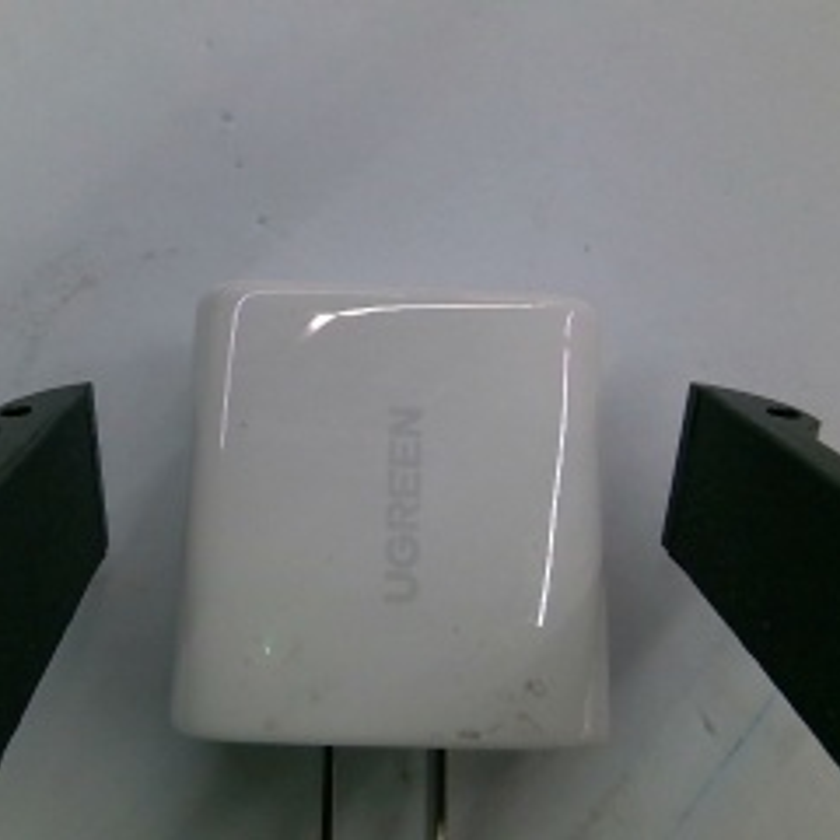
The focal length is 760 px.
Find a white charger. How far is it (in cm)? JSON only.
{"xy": [393, 621], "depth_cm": 7.6}
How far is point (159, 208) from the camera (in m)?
0.113
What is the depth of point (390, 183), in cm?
11.5
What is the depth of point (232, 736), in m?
0.075
